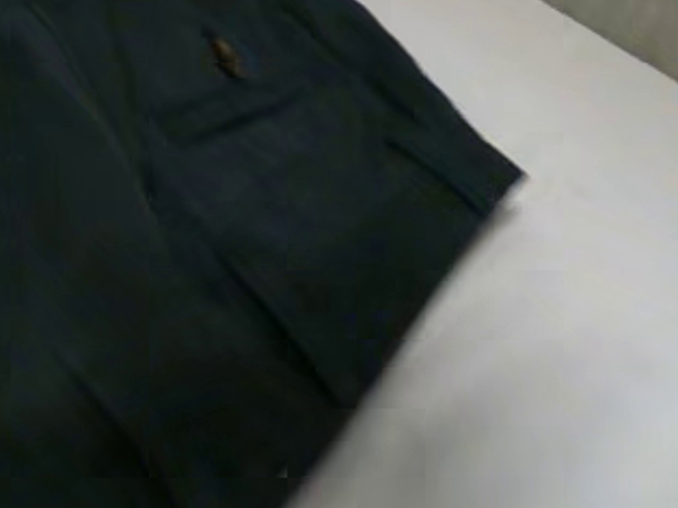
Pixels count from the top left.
**Question:** What is the distance between the camera and the spot at pixel (128,312)?
**Answer:** 26.0 centimetres.

**Question:** How far do you reckon the spot at pixel (18,446) is from the spot at pixel (428,299)?
**Answer:** 15.3 centimetres.

**Question:** Which one's nearer, the spot at pixel (18,446) or the spot at pixel (335,247)?
**Answer:** The spot at pixel (18,446).

**Question:** Next, the distance between the spot at pixel (42,478) and the spot at pixel (128,312).
**Answer:** 6.2 centimetres.

**Question:** Camera-to-spot at pixel (169,273) range?
**Answer:** 27.9 centimetres.

**Question:** Can you estimate how far the spot at pixel (128,491) is from the spot at pixel (169,273)?
**Answer:** 8.0 centimetres.

**Question:** For the spot at pixel (428,299) and the spot at pixel (128,491), whose distance to the camera is larger?
**Answer:** The spot at pixel (428,299).

